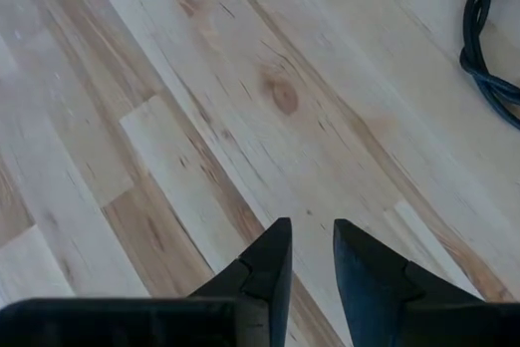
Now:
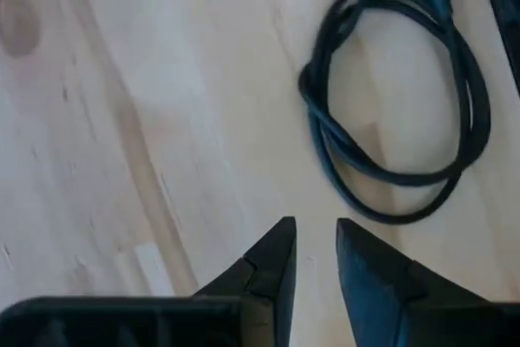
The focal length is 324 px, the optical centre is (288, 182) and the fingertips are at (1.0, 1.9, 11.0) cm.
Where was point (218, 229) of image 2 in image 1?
[443, 181]
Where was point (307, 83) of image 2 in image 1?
[467, 61]
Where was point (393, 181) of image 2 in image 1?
out of view
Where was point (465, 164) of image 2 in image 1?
out of view
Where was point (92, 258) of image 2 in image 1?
[370, 219]
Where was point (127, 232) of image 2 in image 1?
[385, 197]
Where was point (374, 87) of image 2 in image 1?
[517, 46]
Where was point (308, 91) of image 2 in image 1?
[470, 65]
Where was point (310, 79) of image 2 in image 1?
[468, 58]
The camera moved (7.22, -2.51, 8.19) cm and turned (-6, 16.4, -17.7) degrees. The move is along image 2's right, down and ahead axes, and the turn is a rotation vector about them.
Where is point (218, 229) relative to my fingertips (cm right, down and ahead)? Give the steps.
Match in image 1: (443, 181)
Lens distortion: small
Without the rotation = (443, 181) rotated by (6, -16.4, 17.7) degrees = (340, 179)
Parallax in x = 340 − 218 = 122 px
Pixels from centre = 340 − 288 = 52 px
Depth = (focal length × move right − pixels from centre × move ahead) / parallax = (324 × 7.22 − 52 × 8.19) / 122 = (2339.28 − 425.88) / 122 = 1913.4 / 122 = 15.7 cm
Right of the camera = (x − centre x) × depth / focal length = (218 − 288) × 15.7 / 324 = -3.4 cm
Down from the camera = (y − centre y) × depth / focal length = (229 − 182) × 15.7 / 324 = 2.3 cm
From the fingertips = (right, down, depth) − fingertips = (-3.4, 2.3, 15.7) − (1.0, 1.9, 11.0) = (-4.4, 0.4, 4.7) cm
Is that point where the fingertips would close? no
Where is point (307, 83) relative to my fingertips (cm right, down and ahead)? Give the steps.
Match in image 1: (467, 61)
Lens distortion: small
Without the rotation = (467, 61) rotated by (6, -16.4, 17.7) degrees = (395, 81)
Parallax in x = 395 − 307 = 88 px
Pixels from centre = 395 − 288 = 107 px
Depth = (focal length × move right − pixels from centre × move ahead) / parallax = (324 × 7.22 − 107 × 8.19) / 88 = (2339.28 − 876.33) / 88 = 1462.95 / 88 = 16.6 cm
Right of the camera = (x − centre x) × depth / focal length = (307 − 288) × 16.6 / 324 = 1.0 cm
Down from the camera = (y − centre y) × depth / focal length = (83 − 182) × 16.6 / 324 = -5.1 cm
From the fingertips = (right, down, depth) − fingertips = (1.0, -5.1, 16.6) − (1.0, 1.9, 11.0) = (0.0, -7.0, 5.6) cm
Is that point where the fingertips would close? no
